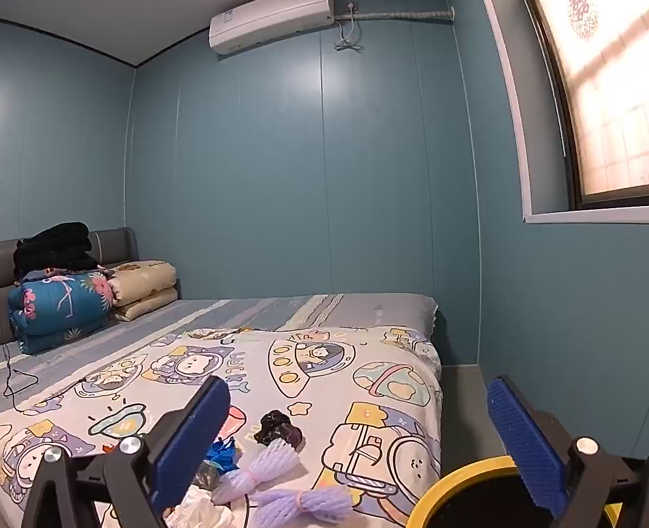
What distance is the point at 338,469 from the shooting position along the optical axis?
38.3 cm

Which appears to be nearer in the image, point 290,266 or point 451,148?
point 451,148

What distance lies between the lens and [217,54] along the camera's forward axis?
199.1 centimetres

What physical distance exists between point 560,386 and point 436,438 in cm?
34.1

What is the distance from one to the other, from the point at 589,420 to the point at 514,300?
65.0 cm

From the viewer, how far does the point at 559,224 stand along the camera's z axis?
1.916 feet

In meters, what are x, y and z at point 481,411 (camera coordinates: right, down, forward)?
(0.704, 0.669, 1.215)

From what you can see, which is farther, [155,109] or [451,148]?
[155,109]

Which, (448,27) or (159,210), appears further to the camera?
(159,210)

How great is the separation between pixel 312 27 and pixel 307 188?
3.812 feet

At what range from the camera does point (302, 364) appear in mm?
774

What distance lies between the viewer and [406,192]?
1.714 m

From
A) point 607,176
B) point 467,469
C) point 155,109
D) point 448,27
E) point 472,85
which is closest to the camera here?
point 467,469

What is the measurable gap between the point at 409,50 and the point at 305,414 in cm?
199.2

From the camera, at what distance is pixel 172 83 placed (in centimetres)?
214.0

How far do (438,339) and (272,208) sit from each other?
128.0 cm

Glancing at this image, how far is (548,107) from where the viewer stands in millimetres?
759

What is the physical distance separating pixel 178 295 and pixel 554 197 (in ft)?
7.880

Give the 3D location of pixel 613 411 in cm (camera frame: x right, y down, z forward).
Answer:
(46.2, 23.3, 31.0)

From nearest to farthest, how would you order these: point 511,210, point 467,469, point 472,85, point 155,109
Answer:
point 467,469, point 511,210, point 472,85, point 155,109

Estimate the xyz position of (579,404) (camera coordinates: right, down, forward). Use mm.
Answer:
(506, 278, 441)

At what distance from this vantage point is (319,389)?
2.094 feet

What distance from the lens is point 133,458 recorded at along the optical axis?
0.063m
